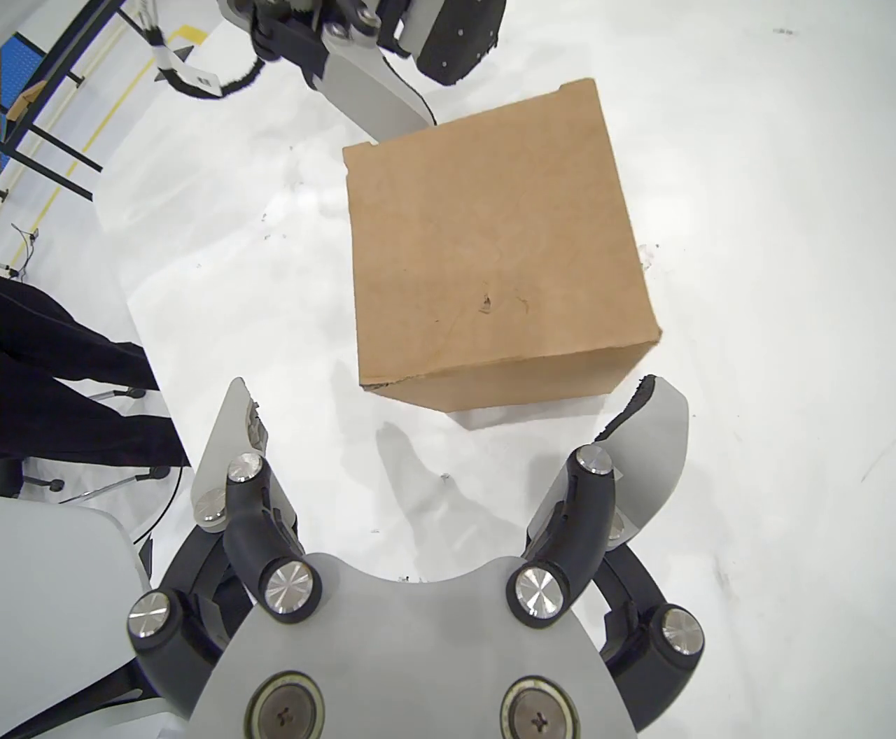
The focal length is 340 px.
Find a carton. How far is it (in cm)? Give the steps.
Position in the image: (489, 266)
Opposite edges: (355, 300), (631, 226)
Size in the image = √((631 - 355)² + (300 - 226)²) = 286 px
Actual size ≈ 7.8 cm
Depth = focal length · actual size / size in the image = 340 · 7.8 / 286 = 9.3 cm
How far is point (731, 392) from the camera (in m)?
0.134
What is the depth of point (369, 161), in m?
0.109
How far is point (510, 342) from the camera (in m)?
0.085
